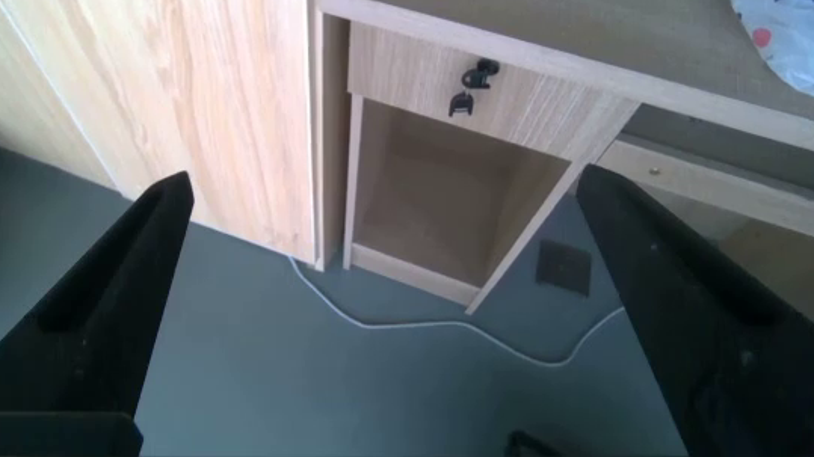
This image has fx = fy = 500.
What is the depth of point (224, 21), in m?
0.520
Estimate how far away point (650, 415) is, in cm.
94.9
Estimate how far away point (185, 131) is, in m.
0.719
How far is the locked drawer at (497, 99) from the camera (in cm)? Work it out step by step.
True size ≈ 28.2 cm
Opposite edges: (351, 57), (615, 133)
Size in the image = √((615 - 351)² + (133 - 57)²) = 275 px
Depth = focal length · true size / size in the image = 500 · 28.2 / 275 = 51.3 cm
